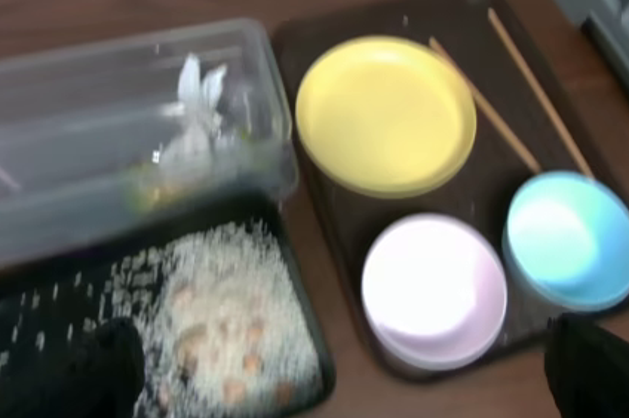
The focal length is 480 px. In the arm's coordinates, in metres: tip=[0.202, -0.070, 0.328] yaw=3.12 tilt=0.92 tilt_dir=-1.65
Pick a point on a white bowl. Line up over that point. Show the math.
White bowl: at (433, 273)
Going straight down, the gripper lands at: (305, 391)
Error right in the picture ≈ 0.110 m
Error up in the picture ≈ 0.098 m
Picture right, in the arm's axes = (cos(yaw), sin(yaw)) = (cos(3.12), sin(3.12)) = (-1.000, 0.022)
Picture up, in the arm's axes = (-sin(yaw), cos(yaw)) = (-0.022, -1.000)
Move = error right × picture right + error up × picture up = 0.110 × (-1.000, 0.022) + 0.098 × (-0.022, -1.000) = (-0.112, -0.096) m
Target = tip + move = (0.202, -0.070) + (-0.112, -0.096) = (0.090, -0.166) m
Length of the move = √((-0.112)² + (-0.096)²) = 0.148 m
Already lined up (within 0.02 m)? 0.148 ≥ 0.02, so no
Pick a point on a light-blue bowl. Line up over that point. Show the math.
Light-blue bowl: at (571, 251)
Going straight down, the gripper lands at: (305, 391)
Error right in the picture ≈ 0.246 m
Error up in the picture ≈ 0.124 m
Picture right, in the arm's axes = (cos(yaw), sin(yaw)) = (cos(3.12), sin(3.12)) = (-1.000, 0.022)
Picture up, in the arm's axes = (-sin(yaw), cos(yaw)) = (-0.022, -1.000)
Move = error right × picture right + error up × picture up = 0.246 × (-1.000, 0.022) + 0.124 × (-0.022, -1.000) = (-0.249, -0.119) m
Target = tip + move = (0.202, -0.070) + (-0.249, -0.119) = (-0.047, -0.189) m
Length of the move = √((-0.249)² + (-0.119)²) = 0.276 m
Already lined up (within 0.02 m)? 0.276 ≥ 0.02, so no
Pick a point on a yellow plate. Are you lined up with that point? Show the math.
Yellow plate: at (384, 97)
Going straight down, the gripper lands at: (305, 391)
Error right in the picture ≈ 0.072 m
Error up in the picture ≈ 0.290 m
Picture right, in the arm's axes = (cos(yaw), sin(yaw)) = (cos(3.12), sin(3.12)) = (-1.000, 0.022)
Picture up, in the arm's axes = (-sin(yaw), cos(yaw)) = (-0.022, -1.000)
Move = error right × picture right + error up × picture up = 0.072 × (-1.000, 0.022) + 0.290 × (-0.022, -1.000) = (-0.078, -0.288) m
Target = tip + move = (0.202, -0.070) + (-0.078, -0.288) = (0.124, -0.358) m
Length of the move = √((-0.078)² + (-0.288)²) = 0.298 m
Lined up (within 0.02 m)? 0.298 ≥ 0.02, so no
